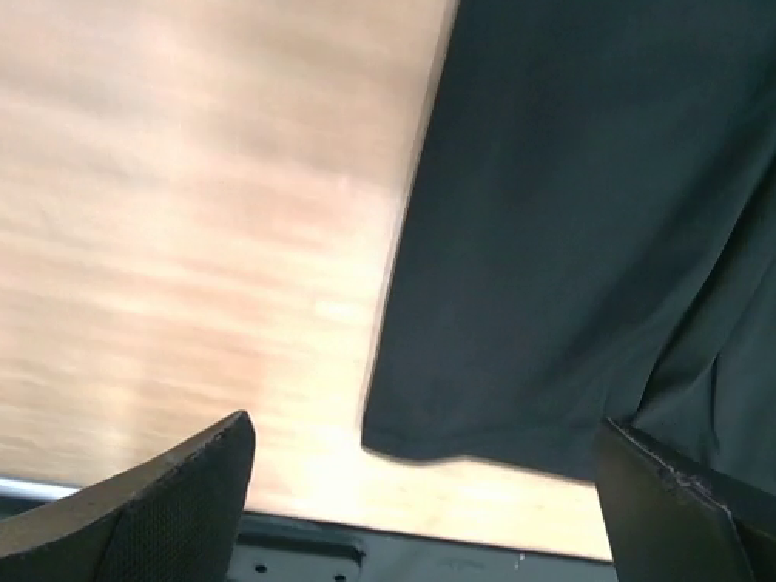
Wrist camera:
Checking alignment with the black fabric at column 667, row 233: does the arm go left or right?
right

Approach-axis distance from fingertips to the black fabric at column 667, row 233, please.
roughly 10.3 cm

